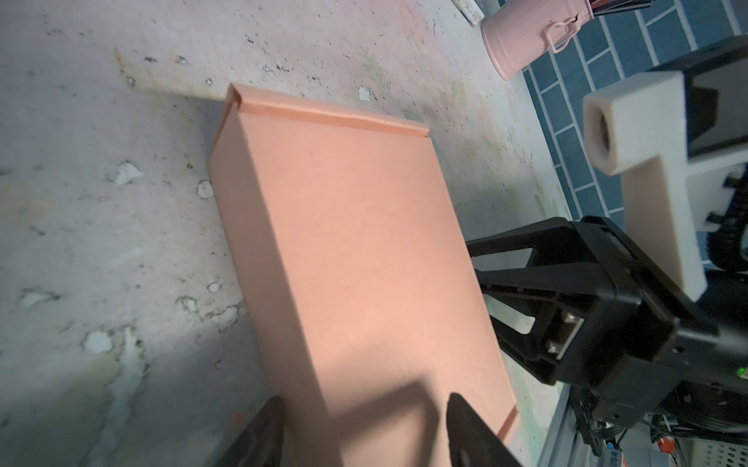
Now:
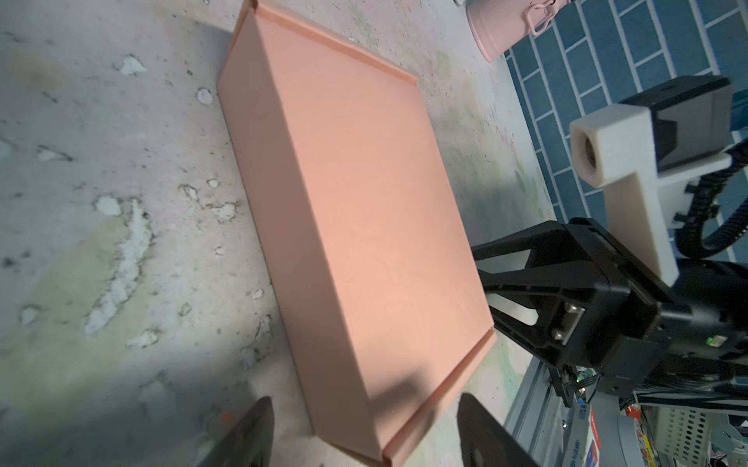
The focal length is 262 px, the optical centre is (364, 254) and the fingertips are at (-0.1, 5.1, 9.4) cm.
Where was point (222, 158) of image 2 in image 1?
[224, 256]
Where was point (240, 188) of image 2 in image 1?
[238, 287]
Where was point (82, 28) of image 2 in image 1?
[74, 144]
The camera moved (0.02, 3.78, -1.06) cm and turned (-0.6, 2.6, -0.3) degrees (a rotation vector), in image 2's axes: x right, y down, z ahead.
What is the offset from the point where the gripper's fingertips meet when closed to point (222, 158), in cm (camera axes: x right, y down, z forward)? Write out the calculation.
Match in image 1: (224, 256)
Lens distortion: small
Corrected for the turn = (224, 256) rotated by (0.6, -2.6, 0.3) degrees = (208, 252)
Disparity in y = 252 − 158 = 94 px
Pixels from centre = 252 − 254 = -2 px
Depth = (focal length × move down − pixels from centre × move ahead) / disparity = (262 × 3.78 − (-2) × (-1.06)) / 94 = (990.36 − 2.12) / 94 = 988.24 / 94 = 10.5 cm
Right of the camera ≈ -5.7 cm
Down from the camera ≈ -3.6 cm
Offset = (right, down, depth) − fingertips = (-5.7, -3.6, 10.5) − (-0.1, 5.1, 9.4) = (-5.6, -8.7, 1.1) cm
Would the fingertips close on that exact spot? no
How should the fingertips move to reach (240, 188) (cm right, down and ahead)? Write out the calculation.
Match in image 1: (238, 287)
Lens distortion: small
Corrected for the turn = (238, 287) rotated by (0.6, -2.6, 0.3) degrees = (223, 284)
Disparity in y = 284 − 188 = 96 px
Pixels from centre = 284 − 254 = 30 px
Depth = (focal length × move down − pixels from centre × move ahead) / disparity = (262 × 3.78 − 30 × (-1.06)) / 96 = (990.36 − (-31.8)) / 96 = 1022.16 / 96 = 10.6 cm
Right of the camera ≈ -5.0 cm
Down from the camera ≈ -2.5 cm
Offset = (right, down, depth) − fingertips = (-5.0, -2.5, 10.6) − (-0.1, 5.1, 9.4) = (-4.9, -7.6, 1.2) cm
Would the fingertips close on that exact spot? no
